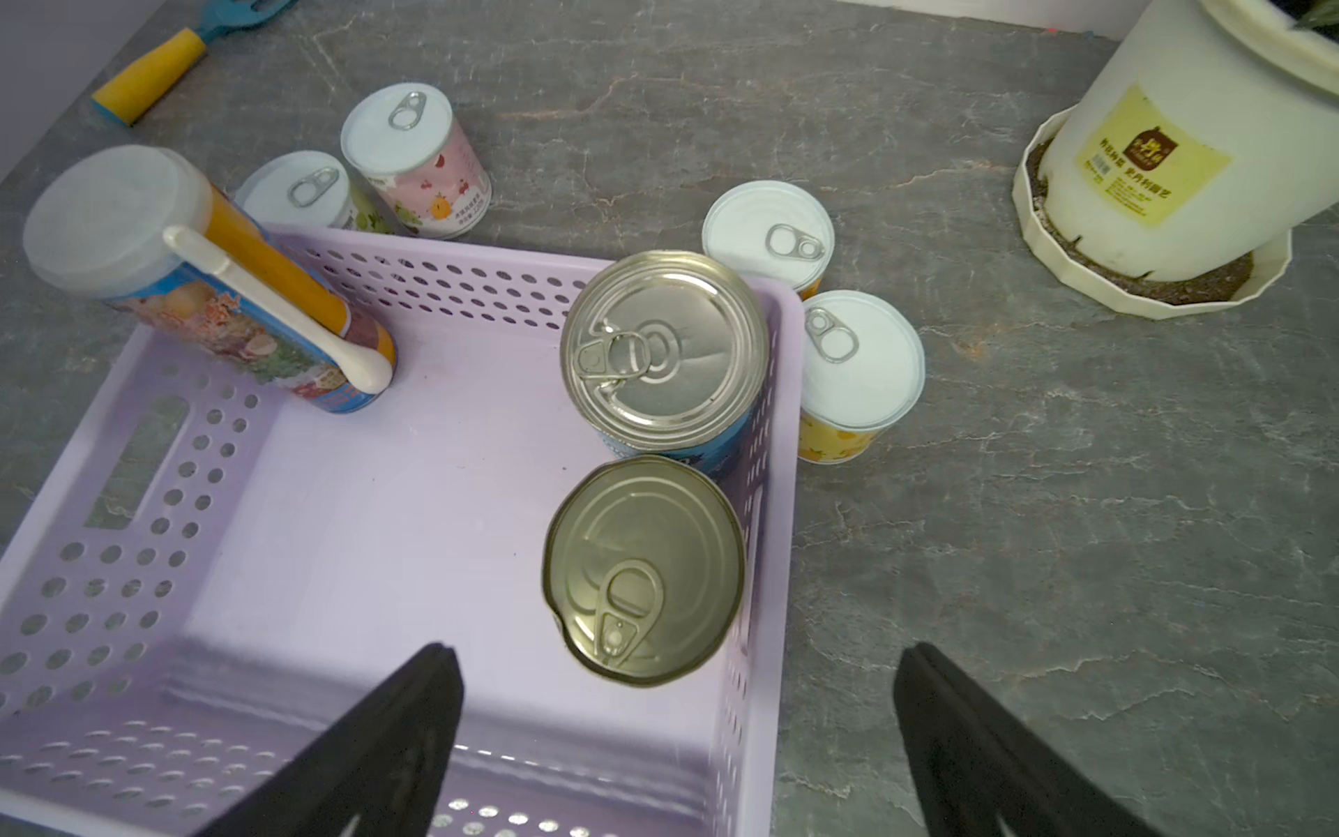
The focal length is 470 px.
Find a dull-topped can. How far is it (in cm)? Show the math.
Pixel: (662, 353)
Edges: (563, 333), (764, 378)
Span in pixels = √((764 - 563)² + (378 - 333)²) = 206 px
Physical span ≈ 8.5 cm
Depth = focal length × physical span / span in pixels = 470 × 8.5 / 206 = 19.4 cm
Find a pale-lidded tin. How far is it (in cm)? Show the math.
Pixel: (644, 547)
Edges: (547, 539), (740, 600)
Span in pixels = √((740 - 547)² + (600 - 539)²) = 202 px
Physical span ≈ 7.3 cm
Depth = focal length × physical span / span in pixels = 470 × 7.3 / 202 = 17.0 cm
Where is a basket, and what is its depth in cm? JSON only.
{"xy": [211, 612], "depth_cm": 27.2}
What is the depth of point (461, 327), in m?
0.32
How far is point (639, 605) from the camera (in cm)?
16.2
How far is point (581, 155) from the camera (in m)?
0.37
